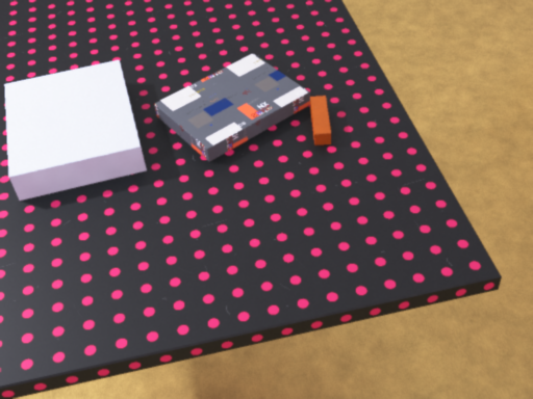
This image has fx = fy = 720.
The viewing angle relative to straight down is 44 deg.
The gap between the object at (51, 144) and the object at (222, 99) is 36 mm.
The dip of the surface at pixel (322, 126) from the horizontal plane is 0 deg.
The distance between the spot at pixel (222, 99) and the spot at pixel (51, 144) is 266 mm.
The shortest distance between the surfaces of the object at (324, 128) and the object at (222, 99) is 5 mm.
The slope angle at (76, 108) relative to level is 0 deg.
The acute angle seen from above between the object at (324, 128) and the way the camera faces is 2 deg.
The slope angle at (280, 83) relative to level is 0 deg.
